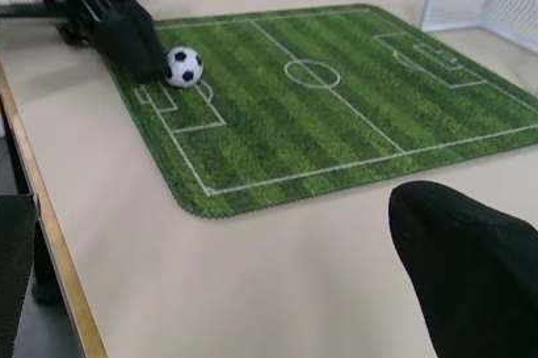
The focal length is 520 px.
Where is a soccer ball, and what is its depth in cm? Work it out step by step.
Location: (184, 62)
Edge pixels: (183, 87), (185, 48)
Size in pixels = sqrt((185 - 183)^2 + (87 - 48)^2) = 39 px
Real size ≈ 2.1 cm
Depth = focal length * real size / size in pixels = 520 * 2.1 / 39 = 28.0 cm
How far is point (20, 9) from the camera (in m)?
0.300
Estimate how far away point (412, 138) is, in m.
0.260
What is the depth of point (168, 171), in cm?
22.9
